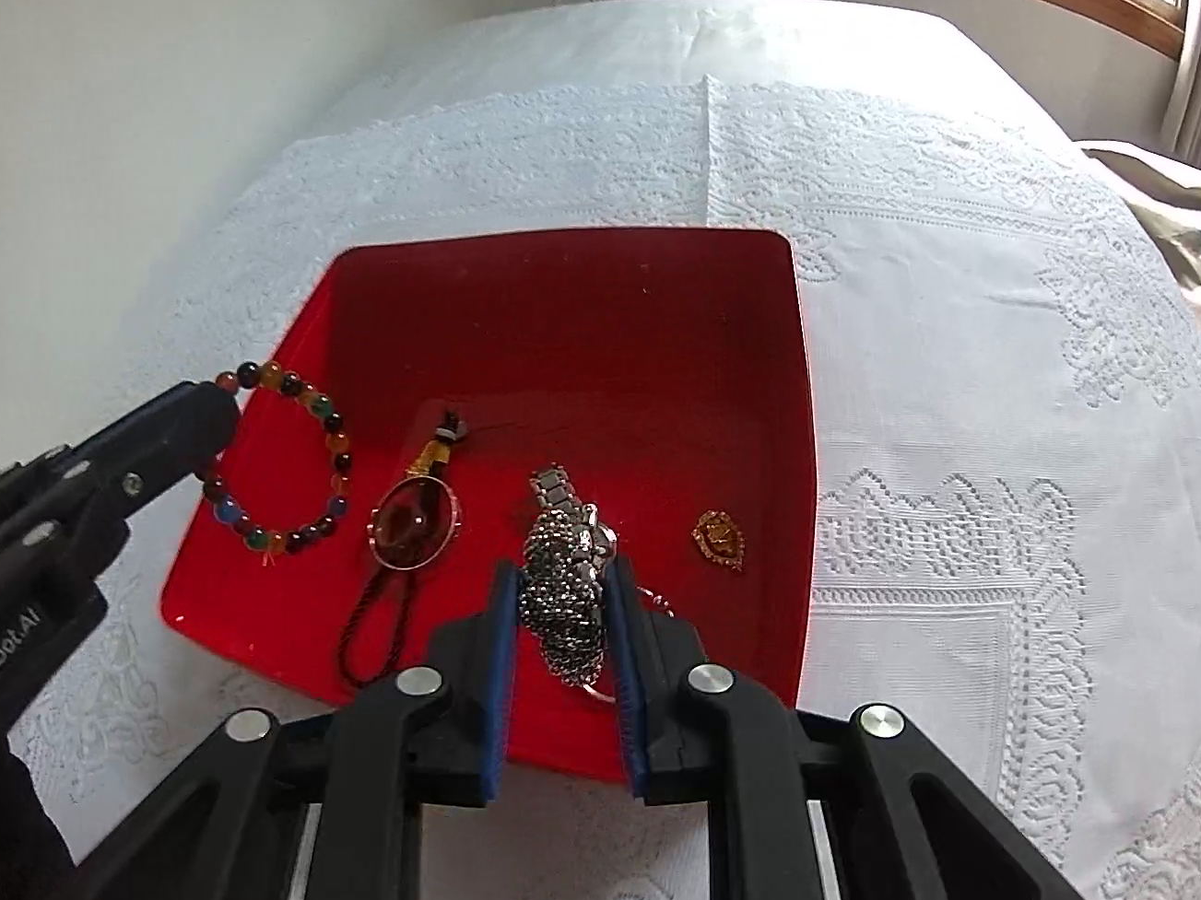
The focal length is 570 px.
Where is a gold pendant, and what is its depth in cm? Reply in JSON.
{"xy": [723, 542], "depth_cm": 22.8}
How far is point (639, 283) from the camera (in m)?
0.27
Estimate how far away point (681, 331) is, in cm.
28.7
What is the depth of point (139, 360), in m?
0.43
